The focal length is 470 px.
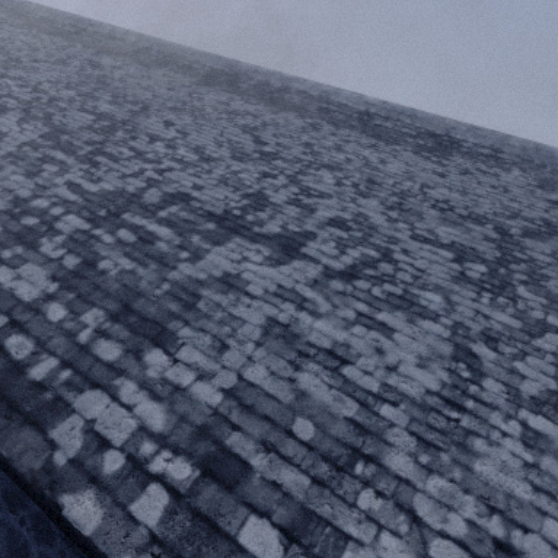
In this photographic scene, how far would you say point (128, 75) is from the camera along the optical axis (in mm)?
10874

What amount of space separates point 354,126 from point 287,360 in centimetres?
617

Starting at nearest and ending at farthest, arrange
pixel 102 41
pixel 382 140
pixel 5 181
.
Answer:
1. pixel 5 181
2. pixel 382 140
3. pixel 102 41

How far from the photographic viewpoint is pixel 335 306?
552cm

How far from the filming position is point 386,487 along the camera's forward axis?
4.07m

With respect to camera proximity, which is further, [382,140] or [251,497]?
[382,140]

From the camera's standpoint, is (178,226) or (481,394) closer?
(481,394)

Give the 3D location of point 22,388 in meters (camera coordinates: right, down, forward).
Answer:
(-2.53, 1.07, 4.46)

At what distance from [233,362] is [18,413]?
6.91 feet

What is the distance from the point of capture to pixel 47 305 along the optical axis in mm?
5232

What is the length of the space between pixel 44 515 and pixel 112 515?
31.2 inches

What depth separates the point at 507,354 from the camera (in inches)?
204

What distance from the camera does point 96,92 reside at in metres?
9.97

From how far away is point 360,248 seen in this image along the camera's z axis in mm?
6403

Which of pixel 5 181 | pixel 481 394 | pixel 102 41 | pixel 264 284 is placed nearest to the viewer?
pixel 481 394

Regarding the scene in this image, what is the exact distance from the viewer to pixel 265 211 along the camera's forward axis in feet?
22.7

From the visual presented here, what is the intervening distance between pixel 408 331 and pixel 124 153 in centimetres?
568

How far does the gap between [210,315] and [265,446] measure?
5.42 feet

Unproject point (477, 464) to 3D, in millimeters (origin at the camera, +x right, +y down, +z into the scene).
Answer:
(1726, 1620, 4274)

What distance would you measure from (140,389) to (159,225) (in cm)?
271

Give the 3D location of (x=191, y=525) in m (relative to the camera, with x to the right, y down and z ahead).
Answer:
(-0.71, 1.96, 3.72)

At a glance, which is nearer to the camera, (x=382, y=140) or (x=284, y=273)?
(x=284, y=273)

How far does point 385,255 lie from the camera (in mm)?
6318
